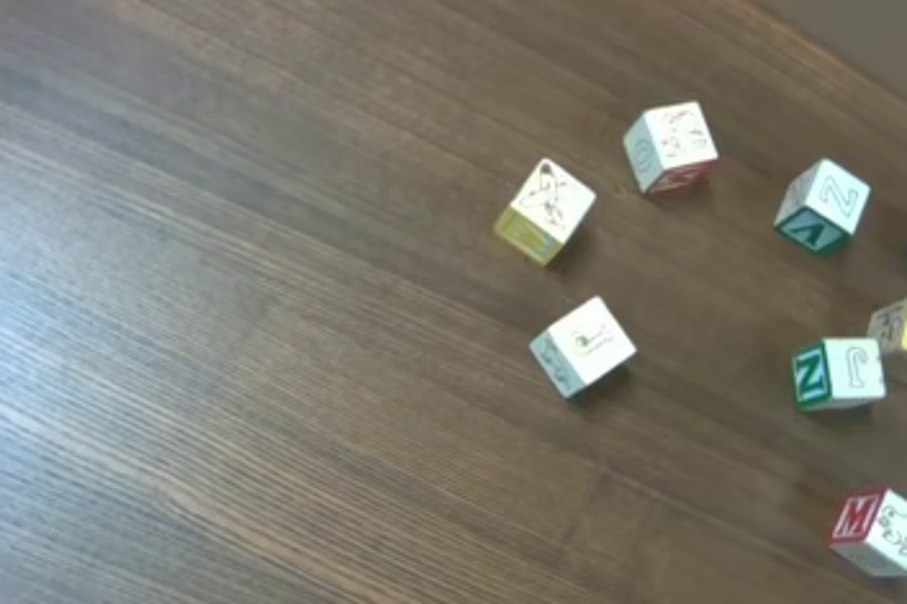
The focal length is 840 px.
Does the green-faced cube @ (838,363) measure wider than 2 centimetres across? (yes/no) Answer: yes
